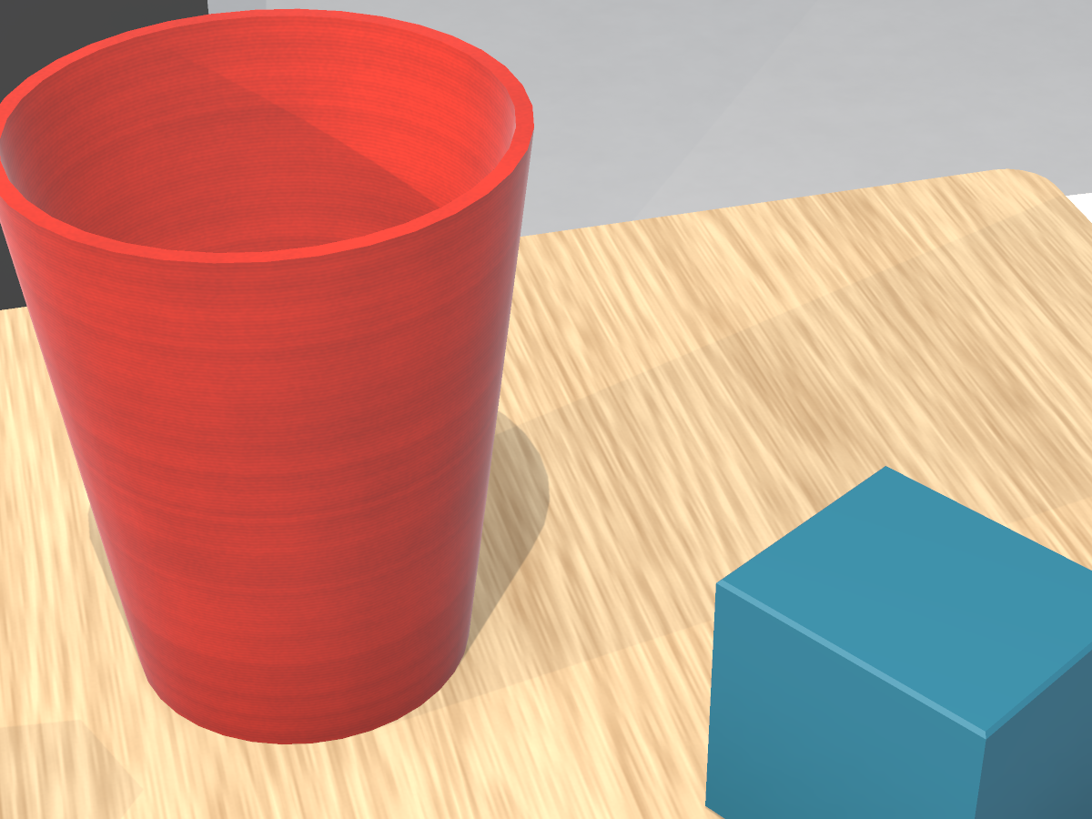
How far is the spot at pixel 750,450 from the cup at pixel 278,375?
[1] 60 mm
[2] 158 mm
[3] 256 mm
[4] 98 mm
[2]
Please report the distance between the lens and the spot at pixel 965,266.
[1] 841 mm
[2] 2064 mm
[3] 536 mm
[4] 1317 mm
[3]
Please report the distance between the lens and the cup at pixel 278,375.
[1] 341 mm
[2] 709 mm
[1]
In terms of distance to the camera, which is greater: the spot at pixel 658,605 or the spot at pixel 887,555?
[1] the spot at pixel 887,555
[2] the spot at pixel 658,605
[2]
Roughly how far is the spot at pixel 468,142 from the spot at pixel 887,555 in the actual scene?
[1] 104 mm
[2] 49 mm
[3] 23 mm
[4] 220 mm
[1]
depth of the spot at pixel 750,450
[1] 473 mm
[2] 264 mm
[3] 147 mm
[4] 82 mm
[1]
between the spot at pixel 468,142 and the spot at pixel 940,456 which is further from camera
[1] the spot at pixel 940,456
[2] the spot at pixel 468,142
[1]
